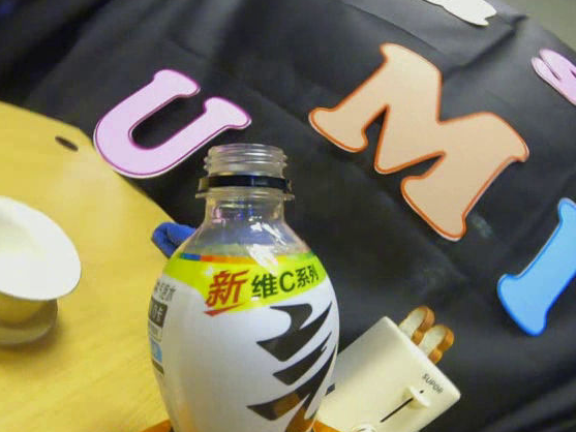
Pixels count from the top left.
Report the depth value at the surface at [13, 303]. Tell me briefly.
About 13.2 centimeters from the camera.
Depth estimate for the surface at [35, 310], please. Tell me briefly.
16.4 centimeters, roughly.
Can you tell how far the surface at [235, 109] is from the camera? Tell me briefly.
69.5 centimeters.
From where this photo was taken, how far away is the surface at [465, 341]? Tell me briefly.
About 53.3 centimeters from the camera.
The surface at [90, 399] and the surface at [527, 321]: which of them is farther from the lens? Tell me briefly.
The more distant is the surface at [527, 321].
Estimate the distance that separates the surface at [235, 109] and the surface at [35, 310]. Tell me briefly.
I'd say 63.1 centimeters.
